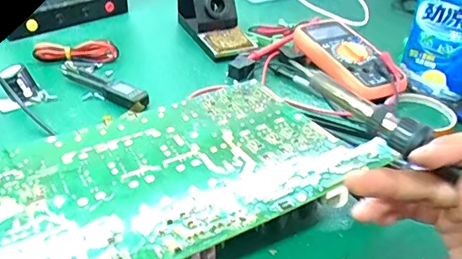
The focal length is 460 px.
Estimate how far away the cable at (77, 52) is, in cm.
63.9
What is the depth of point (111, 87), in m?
0.573
